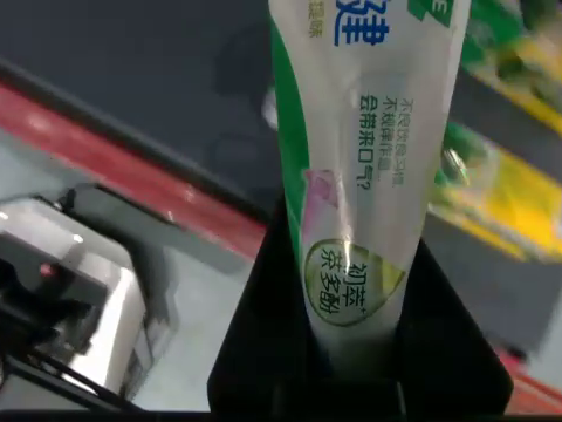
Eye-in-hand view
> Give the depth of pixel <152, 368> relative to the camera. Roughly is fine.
41 in
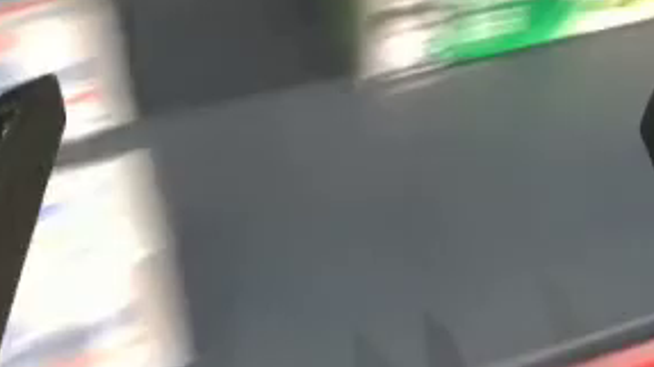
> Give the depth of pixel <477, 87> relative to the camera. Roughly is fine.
13 in
